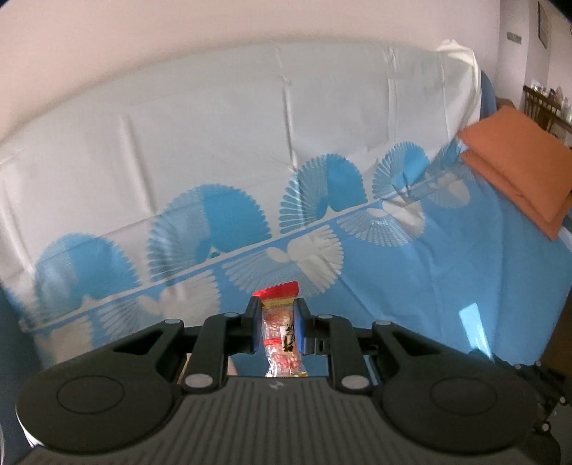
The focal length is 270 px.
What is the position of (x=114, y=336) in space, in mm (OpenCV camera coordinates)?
(-335, 198, 443)

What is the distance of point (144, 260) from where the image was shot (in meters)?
0.488

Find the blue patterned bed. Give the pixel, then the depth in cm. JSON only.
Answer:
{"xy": [429, 286], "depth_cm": 51.9}

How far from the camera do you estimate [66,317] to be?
42.2 centimetres

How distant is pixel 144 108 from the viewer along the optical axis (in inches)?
15.46

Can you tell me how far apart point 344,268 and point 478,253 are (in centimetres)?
38.9

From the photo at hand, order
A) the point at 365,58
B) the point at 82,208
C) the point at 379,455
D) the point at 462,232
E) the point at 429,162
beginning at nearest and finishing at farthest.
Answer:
the point at 379,455 < the point at 82,208 < the point at 365,58 < the point at 462,232 < the point at 429,162

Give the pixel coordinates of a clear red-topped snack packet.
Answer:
(280, 339)

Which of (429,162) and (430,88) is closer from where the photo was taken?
(430,88)

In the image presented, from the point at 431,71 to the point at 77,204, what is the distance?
103.0 centimetres

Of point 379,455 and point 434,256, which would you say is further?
point 434,256

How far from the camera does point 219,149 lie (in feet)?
1.606

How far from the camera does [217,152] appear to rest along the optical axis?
0.490m

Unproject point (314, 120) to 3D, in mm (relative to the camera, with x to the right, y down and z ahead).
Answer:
(80, -266, 554)

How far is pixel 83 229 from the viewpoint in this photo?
0.413m

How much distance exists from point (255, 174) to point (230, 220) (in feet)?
0.362

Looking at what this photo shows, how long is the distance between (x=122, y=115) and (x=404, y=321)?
66.0 centimetres

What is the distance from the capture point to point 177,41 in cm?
42.5

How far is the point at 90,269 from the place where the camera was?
438 millimetres
